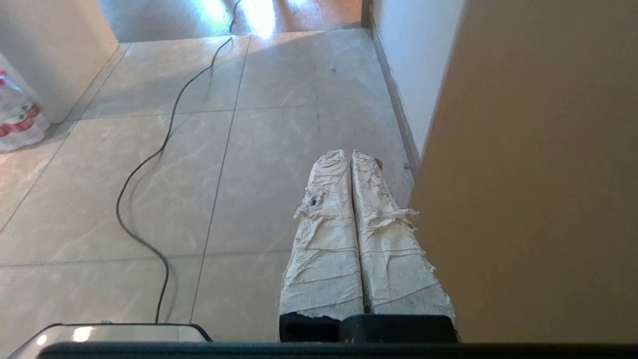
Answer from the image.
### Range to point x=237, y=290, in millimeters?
The depth is 778 millimeters.

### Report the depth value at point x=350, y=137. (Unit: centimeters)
Around 110.7 centimeters.

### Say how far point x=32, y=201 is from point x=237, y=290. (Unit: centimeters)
74.3 centimeters

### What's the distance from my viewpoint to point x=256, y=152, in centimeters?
It's roughly 108.0 centimeters from the lens.

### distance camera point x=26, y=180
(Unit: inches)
41.1 inches or so.

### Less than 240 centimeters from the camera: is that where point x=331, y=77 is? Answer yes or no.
yes

